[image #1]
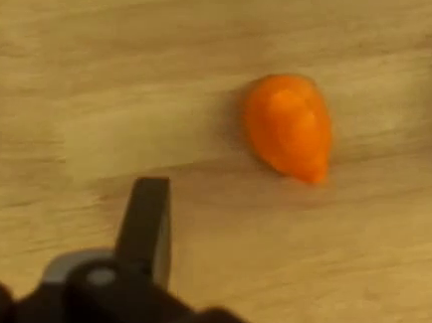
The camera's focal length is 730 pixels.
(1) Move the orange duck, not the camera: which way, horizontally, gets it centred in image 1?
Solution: left
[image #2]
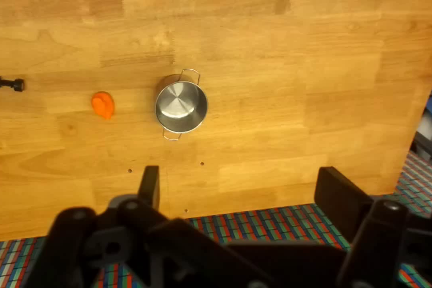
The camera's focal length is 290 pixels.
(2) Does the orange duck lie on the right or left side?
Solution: left
